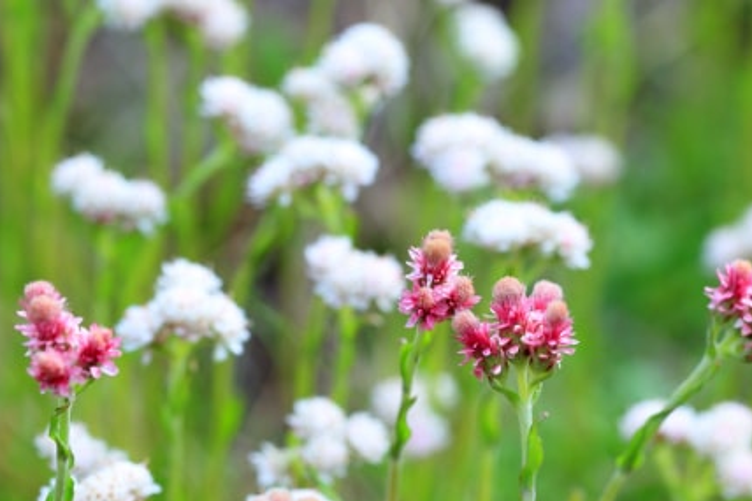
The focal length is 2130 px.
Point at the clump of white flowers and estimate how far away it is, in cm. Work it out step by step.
Location: (491, 157)
Opposite edges: (415, 139), (578, 178)
Size in the image = sqrt((578 - 415)^2 + (178 - 139)^2) = 168 px
Actual size: about 3.0 cm
Distance = focal length * actual size / size in the image = 2130 * 3.0 / 168 = 38.0 cm
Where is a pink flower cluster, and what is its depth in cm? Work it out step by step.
Location: (517, 329)
Opposite edges: (462, 345), (570, 313)
Size in the image = sqrt((570 - 462)^2 + (345 - 313)^2) = 113 px
Actual size: about 1.5 cm
Distance = focal length * actual size / size in the image = 2130 * 1.5 / 113 = 28.3 cm
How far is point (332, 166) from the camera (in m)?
0.369
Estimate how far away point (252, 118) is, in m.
0.400
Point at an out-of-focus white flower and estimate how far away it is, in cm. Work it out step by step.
Location: (529, 231)
Opposite edges: (468, 218), (591, 243)
Size in the image = sqrt((591 - 468)^2 + (243 - 218)^2) = 126 px
Actual size: about 2.1 cm
Distance = focal length * actual size / size in the image = 2130 * 2.1 / 126 = 35.5 cm
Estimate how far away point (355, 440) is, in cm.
37.0
